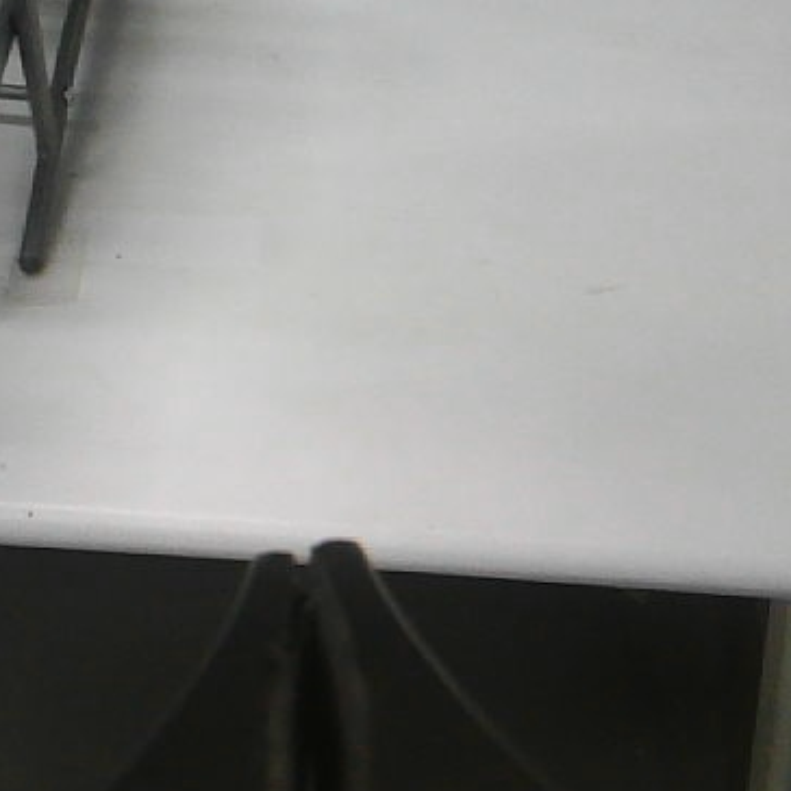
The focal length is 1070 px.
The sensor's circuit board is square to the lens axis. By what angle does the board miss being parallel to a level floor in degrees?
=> ~32°
